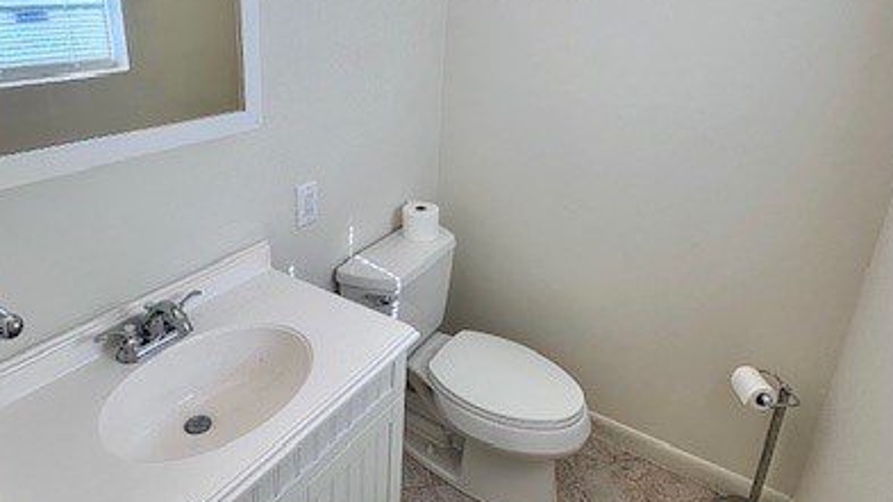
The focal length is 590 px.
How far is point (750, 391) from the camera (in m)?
1.58
